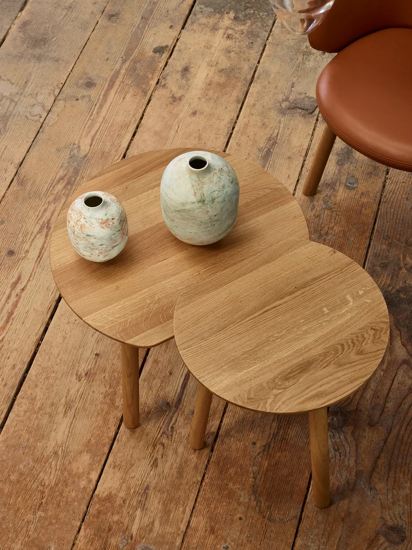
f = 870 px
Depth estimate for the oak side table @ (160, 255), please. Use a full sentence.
The estimated depth of the oak side table @ (160, 255) from the camera is 1.88 meters.
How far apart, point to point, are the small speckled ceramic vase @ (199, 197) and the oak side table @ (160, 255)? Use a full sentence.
The small speckled ceramic vase @ (199, 197) and the oak side table @ (160, 255) sit about 0.19 meters from each other.
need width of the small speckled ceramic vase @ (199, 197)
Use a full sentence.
The real width of the small speckled ceramic vase @ (199, 197) is roughly 0.16 meters.
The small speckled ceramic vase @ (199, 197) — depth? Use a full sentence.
From where the picture was taken, the small speckled ceramic vase @ (199, 197) is about 1.75 meters away.
